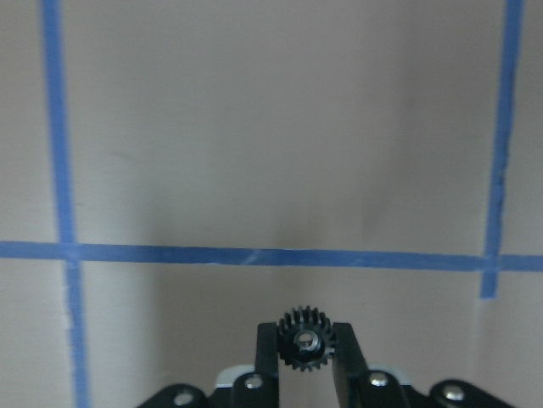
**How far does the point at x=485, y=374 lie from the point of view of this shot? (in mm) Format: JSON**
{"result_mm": 239}

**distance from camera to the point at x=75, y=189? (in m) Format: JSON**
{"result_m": 0.219}

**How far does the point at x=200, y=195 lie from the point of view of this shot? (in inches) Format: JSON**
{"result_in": 8.7}

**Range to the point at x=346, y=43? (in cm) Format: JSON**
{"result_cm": 21.1}

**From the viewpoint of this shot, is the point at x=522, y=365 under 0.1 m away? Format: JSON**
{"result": false}

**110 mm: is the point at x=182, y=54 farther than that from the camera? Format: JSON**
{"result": true}

